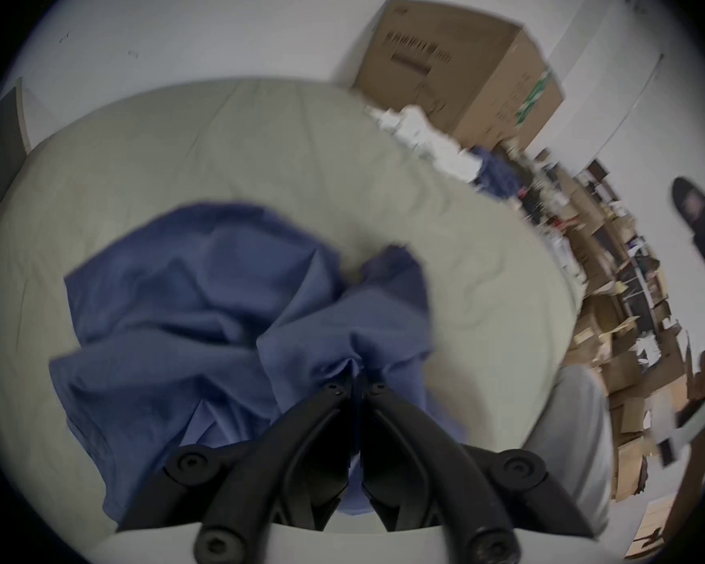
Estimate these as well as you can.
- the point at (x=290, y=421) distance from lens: 6.8 centimeters
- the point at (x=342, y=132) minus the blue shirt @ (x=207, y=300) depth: 26.6 centimeters
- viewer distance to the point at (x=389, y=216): 32.1 centimeters
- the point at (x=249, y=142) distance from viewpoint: 32.0 centimeters
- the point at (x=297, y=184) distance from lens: 29.6 centimeters
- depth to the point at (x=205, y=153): 27.8 centimeters
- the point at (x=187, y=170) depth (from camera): 24.9 centimeters
